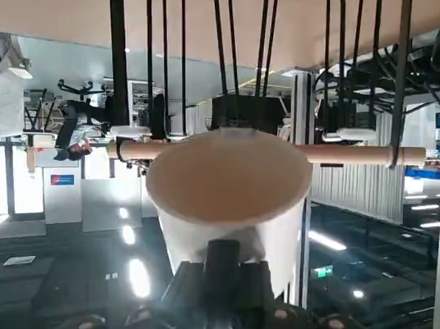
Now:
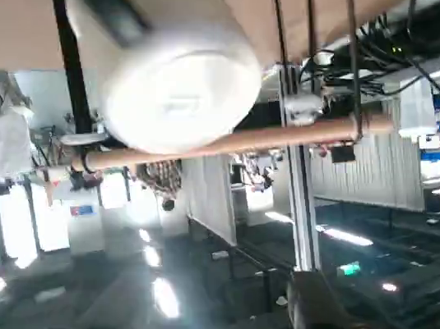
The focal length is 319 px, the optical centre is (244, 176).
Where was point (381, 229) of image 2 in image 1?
[357, 237]
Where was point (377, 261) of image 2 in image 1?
[350, 267]
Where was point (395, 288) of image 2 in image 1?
[363, 295]
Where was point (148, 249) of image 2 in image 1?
[126, 227]
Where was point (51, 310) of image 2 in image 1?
[19, 277]
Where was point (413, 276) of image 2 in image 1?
[382, 286]
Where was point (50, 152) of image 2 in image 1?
[38, 117]
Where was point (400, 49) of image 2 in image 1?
[418, 74]
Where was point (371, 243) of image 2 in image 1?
[346, 249]
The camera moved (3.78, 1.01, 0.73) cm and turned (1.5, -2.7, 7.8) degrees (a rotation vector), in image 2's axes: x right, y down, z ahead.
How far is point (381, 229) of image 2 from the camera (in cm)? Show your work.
Same point in image 1: (357, 237)
Lens distortion: small
Corrected for the turn = (357, 237) rotated by (-1.5, 2.7, -7.8) degrees = (383, 230)
Parallax in x = 383 - 381 = 2 px, too small to triangulate
Estimated depth ~ 671.2 cm
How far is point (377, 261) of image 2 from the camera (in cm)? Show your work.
Same point in image 1: (350, 267)
Lens distortion: small
Corrected for the turn = (350, 267) rotated by (-1.5, 2.7, -7.8) degrees = (380, 261)
Parallax in x = 380 - 377 = 3 px, too small to triangulate
Estimated depth ~ 543.0 cm
